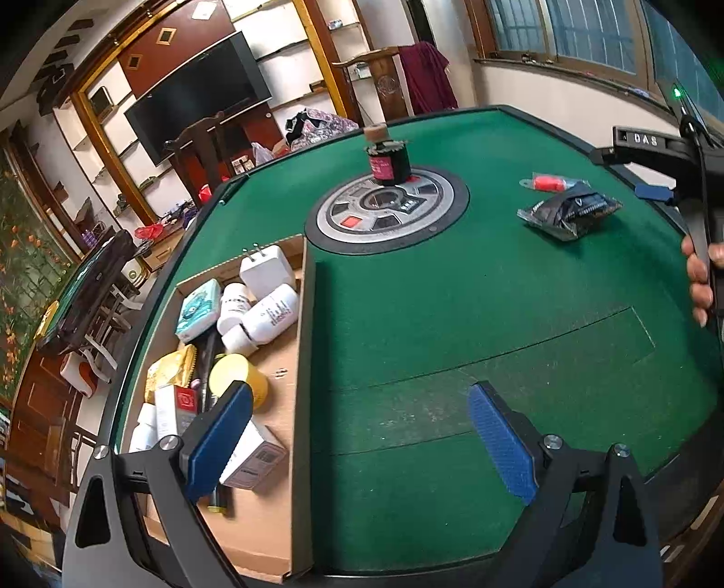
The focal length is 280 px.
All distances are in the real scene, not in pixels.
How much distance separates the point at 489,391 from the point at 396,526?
0.368 feet

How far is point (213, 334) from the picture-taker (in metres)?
0.26

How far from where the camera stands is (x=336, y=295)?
27.0cm

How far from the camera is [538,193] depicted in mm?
288

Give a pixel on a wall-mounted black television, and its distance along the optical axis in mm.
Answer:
(199, 95), 1433 mm

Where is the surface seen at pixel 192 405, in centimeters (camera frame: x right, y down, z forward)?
(-14.2, 8.5, 19.3)

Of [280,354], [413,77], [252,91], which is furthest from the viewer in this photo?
[252,91]

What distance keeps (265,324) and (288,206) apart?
0.28 m

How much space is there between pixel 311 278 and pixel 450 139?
16.68 inches

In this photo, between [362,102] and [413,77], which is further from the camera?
[362,102]

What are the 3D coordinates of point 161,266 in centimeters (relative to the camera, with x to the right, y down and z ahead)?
(-197.6, -37.6, 222.9)

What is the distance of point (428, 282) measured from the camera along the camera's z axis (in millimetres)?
247

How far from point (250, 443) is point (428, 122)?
722 millimetres

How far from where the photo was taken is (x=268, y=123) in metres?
1.83

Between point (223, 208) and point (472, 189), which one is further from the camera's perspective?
point (223, 208)

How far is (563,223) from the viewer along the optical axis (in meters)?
0.21

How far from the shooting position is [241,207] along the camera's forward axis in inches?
20.50

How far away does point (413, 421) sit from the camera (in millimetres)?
174

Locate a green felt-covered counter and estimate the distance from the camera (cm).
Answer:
(453, 290), 23.4 cm
